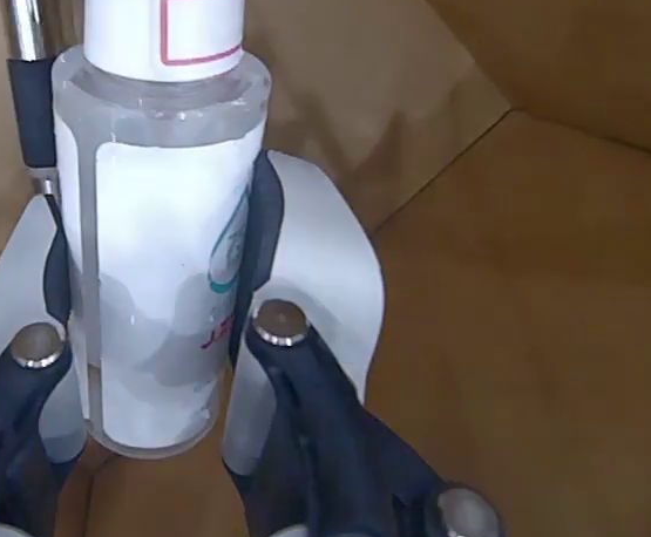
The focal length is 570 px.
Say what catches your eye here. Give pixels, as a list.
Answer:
- clear spray bottle [163,108]

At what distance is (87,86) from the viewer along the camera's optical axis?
0.299 feet

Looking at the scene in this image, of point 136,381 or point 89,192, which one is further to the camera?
point 136,381

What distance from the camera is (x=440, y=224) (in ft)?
0.644

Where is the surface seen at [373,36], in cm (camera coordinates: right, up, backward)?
(1.5, 7.2, -18.4)

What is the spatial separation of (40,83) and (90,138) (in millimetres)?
73

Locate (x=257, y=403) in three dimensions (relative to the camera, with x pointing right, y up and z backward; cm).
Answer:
(-1.1, -2.1, -8.9)

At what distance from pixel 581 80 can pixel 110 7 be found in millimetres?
115

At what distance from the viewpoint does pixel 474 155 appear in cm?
20.6

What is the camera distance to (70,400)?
8.2cm

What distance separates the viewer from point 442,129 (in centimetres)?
20.6

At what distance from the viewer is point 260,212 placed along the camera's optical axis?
10.5 cm

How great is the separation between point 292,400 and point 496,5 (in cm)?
11.4

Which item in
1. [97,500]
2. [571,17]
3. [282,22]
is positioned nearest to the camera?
[571,17]

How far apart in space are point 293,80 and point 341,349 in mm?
115

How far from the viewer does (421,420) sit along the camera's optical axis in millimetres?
158

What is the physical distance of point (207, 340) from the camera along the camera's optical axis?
0.126 meters

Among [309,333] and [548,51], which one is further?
[548,51]
